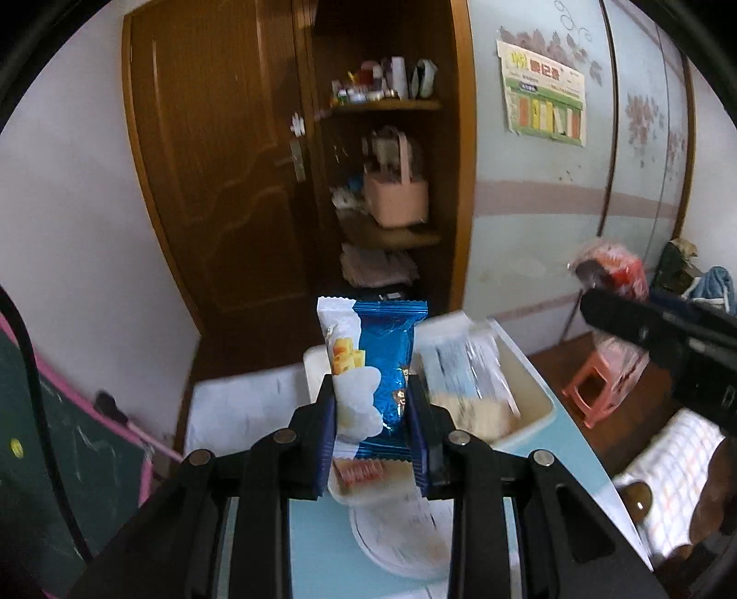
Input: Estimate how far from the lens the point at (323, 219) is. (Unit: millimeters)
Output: Estimated at 1296 mm.
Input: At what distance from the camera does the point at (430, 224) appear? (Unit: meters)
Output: Its depth is about 0.913 m.
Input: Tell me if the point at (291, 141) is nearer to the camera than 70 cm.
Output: no
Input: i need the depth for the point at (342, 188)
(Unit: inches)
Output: It's about 46.9 in away.
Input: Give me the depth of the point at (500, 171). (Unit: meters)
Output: Roughly 0.691 m.
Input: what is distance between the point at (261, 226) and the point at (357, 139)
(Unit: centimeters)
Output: Just about 61.1 cm.
